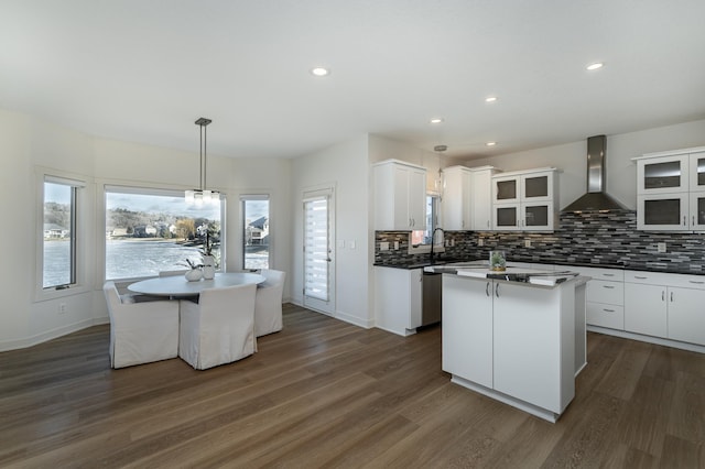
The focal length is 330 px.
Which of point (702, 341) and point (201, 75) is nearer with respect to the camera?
point (201, 75)

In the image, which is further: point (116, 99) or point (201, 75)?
point (116, 99)

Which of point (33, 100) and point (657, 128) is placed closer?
point (33, 100)

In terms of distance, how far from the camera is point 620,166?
4.64 m

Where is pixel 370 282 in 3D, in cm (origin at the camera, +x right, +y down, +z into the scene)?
(26, 68, 468)

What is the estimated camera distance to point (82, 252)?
4.64 m

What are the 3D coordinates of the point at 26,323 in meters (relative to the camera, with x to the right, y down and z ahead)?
(-3.84, 1.05, 3.88)

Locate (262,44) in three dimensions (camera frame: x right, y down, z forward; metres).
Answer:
(-0.66, -1.39, 2.42)

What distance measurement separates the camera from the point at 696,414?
2.47 meters

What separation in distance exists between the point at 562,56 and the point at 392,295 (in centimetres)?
315

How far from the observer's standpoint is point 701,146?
12.7 ft

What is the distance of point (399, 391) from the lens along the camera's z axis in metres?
2.85

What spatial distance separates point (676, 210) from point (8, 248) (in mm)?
7892

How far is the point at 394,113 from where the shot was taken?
12.6 ft

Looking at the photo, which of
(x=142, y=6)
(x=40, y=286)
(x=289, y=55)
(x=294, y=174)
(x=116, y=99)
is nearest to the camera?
(x=142, y=6)

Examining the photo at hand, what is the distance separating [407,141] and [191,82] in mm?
3072

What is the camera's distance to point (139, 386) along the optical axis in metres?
2.92

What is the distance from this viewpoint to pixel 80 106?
361cm

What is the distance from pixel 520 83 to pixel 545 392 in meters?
2.65

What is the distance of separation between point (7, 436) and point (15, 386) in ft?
3.02

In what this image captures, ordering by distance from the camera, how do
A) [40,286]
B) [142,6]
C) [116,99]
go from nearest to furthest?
1. [142,6]
2. [116,99]
3. [40,286]

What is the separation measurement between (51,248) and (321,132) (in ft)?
12.6

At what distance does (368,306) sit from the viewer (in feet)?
15.3
